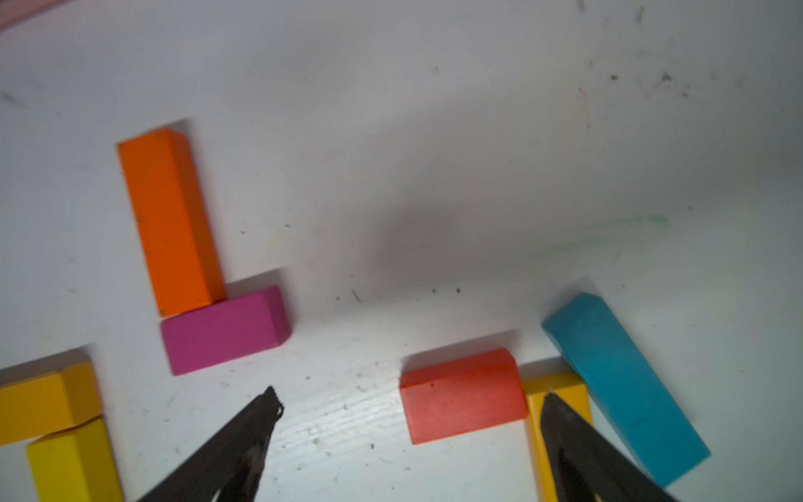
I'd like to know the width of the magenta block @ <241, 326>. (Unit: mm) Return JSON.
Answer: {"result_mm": 28}
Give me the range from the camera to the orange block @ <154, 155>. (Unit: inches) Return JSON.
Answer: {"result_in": 5.8}
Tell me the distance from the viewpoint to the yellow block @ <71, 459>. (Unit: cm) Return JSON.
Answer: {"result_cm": 14.9}
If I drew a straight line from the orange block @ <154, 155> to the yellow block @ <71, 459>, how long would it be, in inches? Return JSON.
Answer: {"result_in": 6.1}
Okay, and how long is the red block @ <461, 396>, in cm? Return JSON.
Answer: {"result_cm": 5.8}
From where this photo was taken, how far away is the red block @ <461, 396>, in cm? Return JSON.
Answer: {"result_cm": 13.9}
